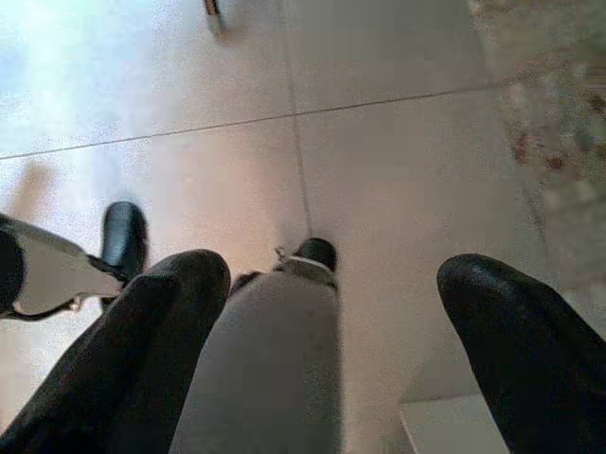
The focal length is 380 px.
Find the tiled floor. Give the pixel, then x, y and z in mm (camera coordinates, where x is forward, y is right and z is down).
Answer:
[379,142], at (607, 121, -128)

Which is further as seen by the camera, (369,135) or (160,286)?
(369,135)

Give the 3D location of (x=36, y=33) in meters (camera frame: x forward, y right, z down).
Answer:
(0.633, -0.438, -0.312)

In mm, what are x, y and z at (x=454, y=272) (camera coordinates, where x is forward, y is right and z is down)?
(96, 38, 12)

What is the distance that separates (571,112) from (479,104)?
0.144m

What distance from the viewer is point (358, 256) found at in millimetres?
613

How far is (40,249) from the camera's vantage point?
0.352 metres

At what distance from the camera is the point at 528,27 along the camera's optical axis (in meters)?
0.598

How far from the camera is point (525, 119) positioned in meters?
0.601

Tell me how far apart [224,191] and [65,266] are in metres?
0.273

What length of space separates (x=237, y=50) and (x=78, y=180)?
0.339 meters

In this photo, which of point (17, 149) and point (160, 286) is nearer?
point (160, 286)

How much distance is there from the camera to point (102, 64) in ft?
2.059

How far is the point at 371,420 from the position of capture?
1.991ft

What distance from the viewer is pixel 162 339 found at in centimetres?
6.8

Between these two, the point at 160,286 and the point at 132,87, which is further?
the point at 132,87

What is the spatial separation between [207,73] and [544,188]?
0.565m

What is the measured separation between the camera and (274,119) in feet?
2.012
